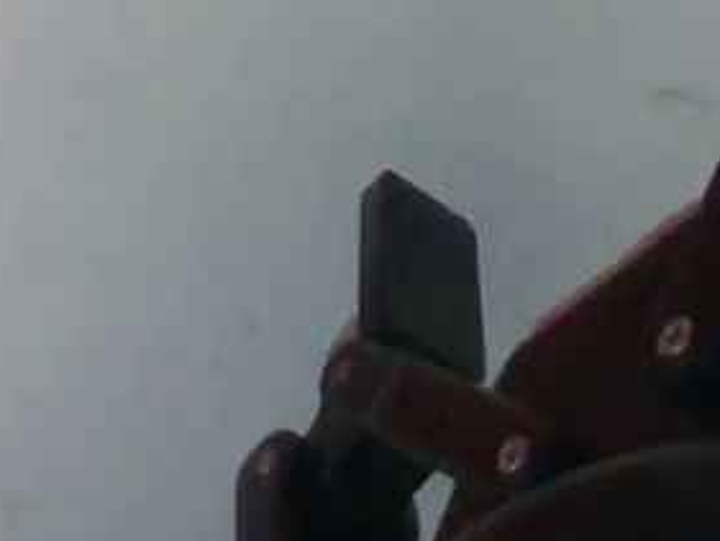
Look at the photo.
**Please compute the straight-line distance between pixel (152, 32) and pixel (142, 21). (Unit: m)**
0.004 meters

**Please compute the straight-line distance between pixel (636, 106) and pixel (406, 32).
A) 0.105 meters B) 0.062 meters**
B)

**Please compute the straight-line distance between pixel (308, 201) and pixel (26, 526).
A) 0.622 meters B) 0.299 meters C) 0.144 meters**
C)

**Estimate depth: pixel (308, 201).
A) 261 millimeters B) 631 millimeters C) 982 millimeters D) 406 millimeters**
D)

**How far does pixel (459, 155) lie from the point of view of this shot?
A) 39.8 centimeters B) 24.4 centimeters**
A)

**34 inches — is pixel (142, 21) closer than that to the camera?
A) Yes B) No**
A)

